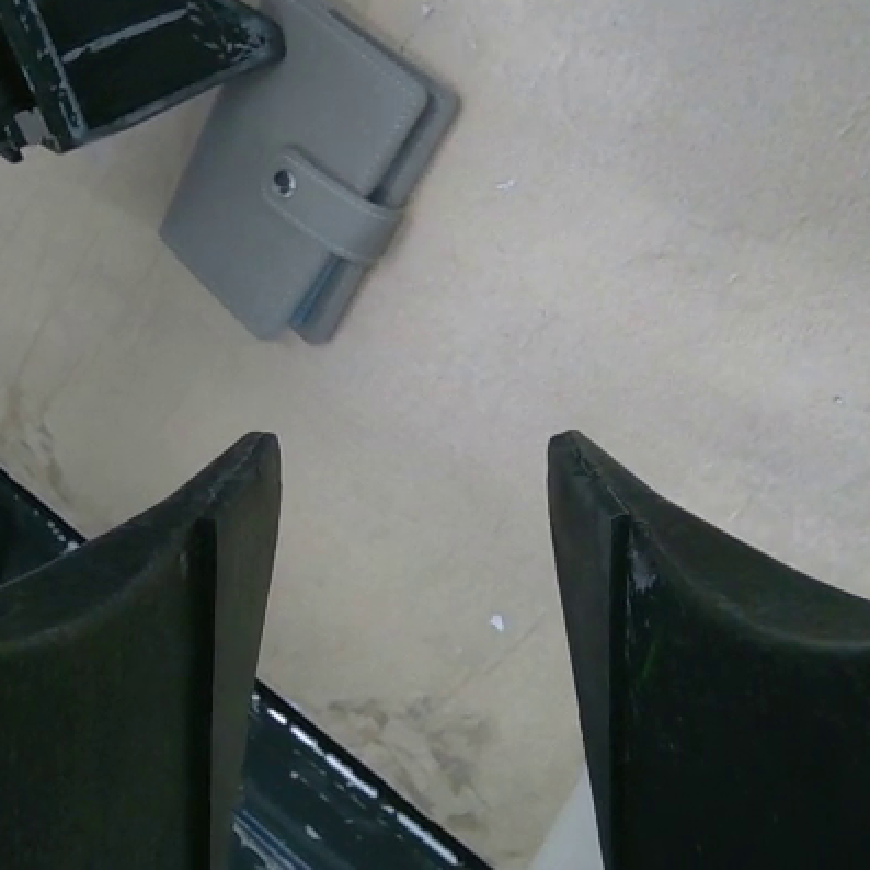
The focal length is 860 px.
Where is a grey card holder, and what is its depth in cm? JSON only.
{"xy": [314, 147], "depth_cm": 28.8}
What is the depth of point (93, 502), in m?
0.402
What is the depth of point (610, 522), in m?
0.100
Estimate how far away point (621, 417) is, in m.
0.271
